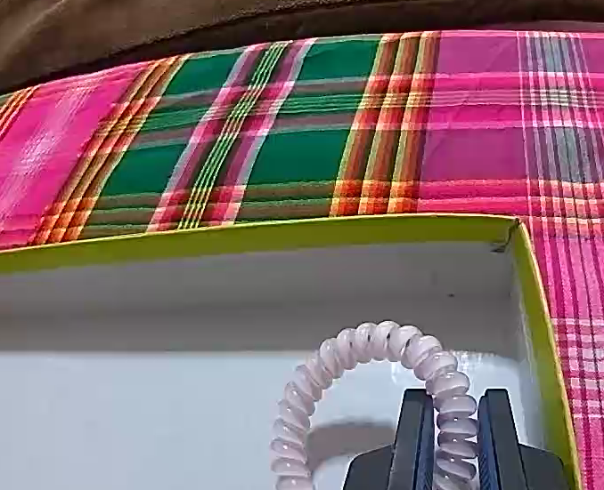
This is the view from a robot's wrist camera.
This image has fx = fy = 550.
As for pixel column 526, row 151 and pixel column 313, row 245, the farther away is pixel column 526, row 151.
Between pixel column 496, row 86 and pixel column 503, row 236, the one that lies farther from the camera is pixel column 496, row 86.
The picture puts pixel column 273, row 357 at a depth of 15.9 centimeters.
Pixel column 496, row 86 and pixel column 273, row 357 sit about 15.2 centimeters from each other.
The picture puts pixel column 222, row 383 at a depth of 15.8 centimeters.
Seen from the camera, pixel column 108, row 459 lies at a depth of 15.1 centimeters.
